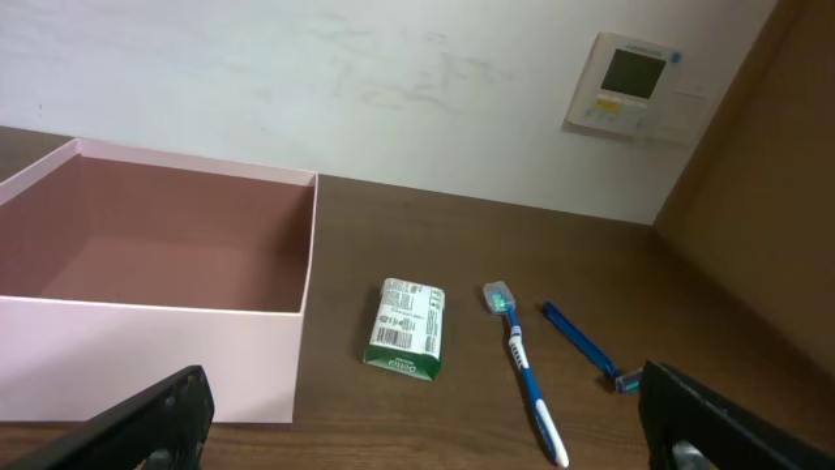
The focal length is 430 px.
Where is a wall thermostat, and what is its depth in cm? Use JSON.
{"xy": [630, 73], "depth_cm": 58.3}
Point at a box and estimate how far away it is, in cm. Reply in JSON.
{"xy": [158, 239], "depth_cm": 39.4}
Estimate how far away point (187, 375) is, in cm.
8.7
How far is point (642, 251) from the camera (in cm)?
63.1
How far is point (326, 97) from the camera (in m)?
0.562
